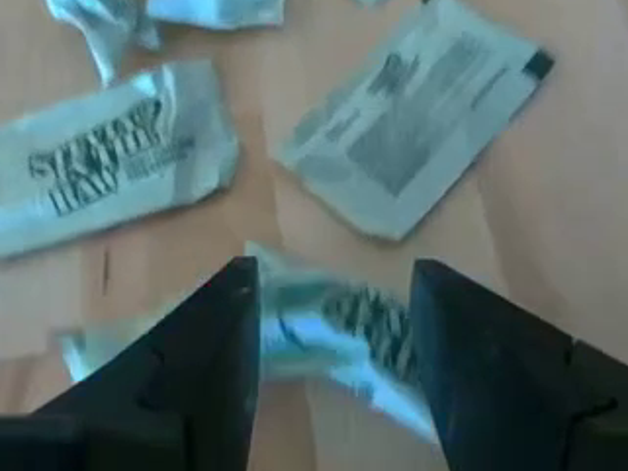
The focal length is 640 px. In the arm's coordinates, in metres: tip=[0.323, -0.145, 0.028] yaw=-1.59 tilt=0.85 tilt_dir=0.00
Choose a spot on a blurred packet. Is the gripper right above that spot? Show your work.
Blurred packet: pixel (333, 331)
Where the gripper would land: (334, 313)
Offset right in the image ≈ -0.001 m
Offset up in the image ≈ -0.004 m
Image right, in the arm's axes = (cos(yaw), sin(yaw)) = (cos(-1.59), sin(-1.59)) = (-0.019, -1.000)
Image up, in the arm's axes = (-sin(yaw), cos(yaw)) = (1.000, -0.019)
Move = offset right · image right + offset up · image up = -0.001 · (-0.019, -1.000) + (-0.004) · (1.000, -0.019) = (-0.004, 0.001) m
Target = tip + move = (0.323, -0.145) + (-0.004, 0.001) = (0.319, -0.144) m
Distance to move = √((-0.004)² + 0.001²) = 0.004 m
Lined up (within 0.02 m)? 0.004 < 0.02, so yes
